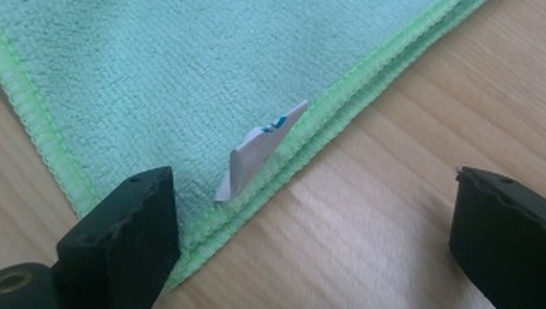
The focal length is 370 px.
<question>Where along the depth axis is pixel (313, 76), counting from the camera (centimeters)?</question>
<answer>10.5 cm</answer>
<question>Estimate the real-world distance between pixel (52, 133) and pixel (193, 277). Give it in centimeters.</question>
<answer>5.4 cm</answer>
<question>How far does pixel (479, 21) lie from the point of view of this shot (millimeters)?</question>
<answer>133 mm</answer>
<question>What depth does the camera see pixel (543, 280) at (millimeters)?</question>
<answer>61 mm</answer>
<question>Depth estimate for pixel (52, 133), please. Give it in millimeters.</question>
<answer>101 mm</answer>
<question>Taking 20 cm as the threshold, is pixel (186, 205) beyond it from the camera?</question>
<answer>no</answer>
